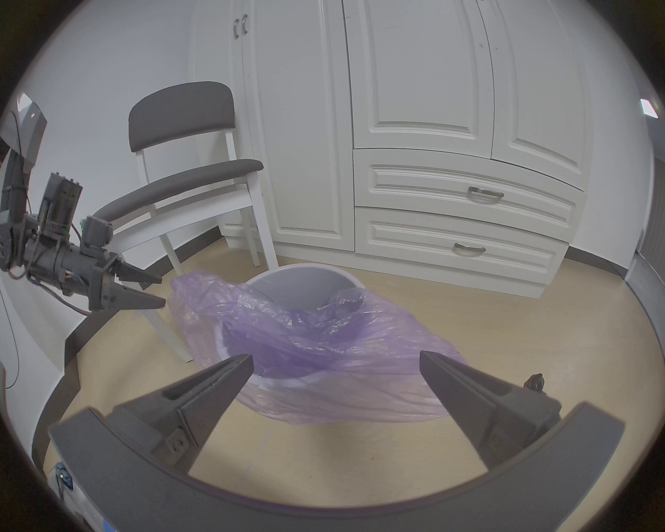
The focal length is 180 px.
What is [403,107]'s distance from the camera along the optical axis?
365 mm

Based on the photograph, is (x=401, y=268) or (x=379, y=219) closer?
(x=379, y=219)

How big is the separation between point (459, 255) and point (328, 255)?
19.66 inches

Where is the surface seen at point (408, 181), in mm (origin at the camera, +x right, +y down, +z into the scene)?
(223, -249, 472)

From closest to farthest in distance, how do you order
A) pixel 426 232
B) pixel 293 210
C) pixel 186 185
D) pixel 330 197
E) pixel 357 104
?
pixel 186 185 → pixel 357 104 → pixel 426 232 → pixel 330 197 → pixel 293 210

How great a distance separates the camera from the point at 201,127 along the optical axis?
16.76 inches

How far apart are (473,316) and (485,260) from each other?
191mm

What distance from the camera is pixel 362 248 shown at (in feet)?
2.174

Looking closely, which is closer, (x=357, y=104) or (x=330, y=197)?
(x=357, y=104)

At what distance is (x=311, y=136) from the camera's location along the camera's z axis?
498 millimetres

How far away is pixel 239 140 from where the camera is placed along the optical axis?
23.04 inches

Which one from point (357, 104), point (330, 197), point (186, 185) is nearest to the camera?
point (186, 185)

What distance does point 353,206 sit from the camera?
0.587 meters

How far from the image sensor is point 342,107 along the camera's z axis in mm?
418

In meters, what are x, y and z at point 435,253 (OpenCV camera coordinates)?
(0.351, -0.044, 0.560)

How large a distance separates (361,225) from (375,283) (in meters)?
0.218

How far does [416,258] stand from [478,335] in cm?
31.9

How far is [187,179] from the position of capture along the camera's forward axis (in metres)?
0.242

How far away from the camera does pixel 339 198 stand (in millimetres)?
589

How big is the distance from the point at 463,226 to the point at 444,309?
0.268 metres

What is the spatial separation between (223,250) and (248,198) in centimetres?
80.0

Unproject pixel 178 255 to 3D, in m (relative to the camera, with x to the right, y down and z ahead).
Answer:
(-0.932, -0.067, 0.874)

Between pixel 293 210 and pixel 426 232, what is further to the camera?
pixel 293 210
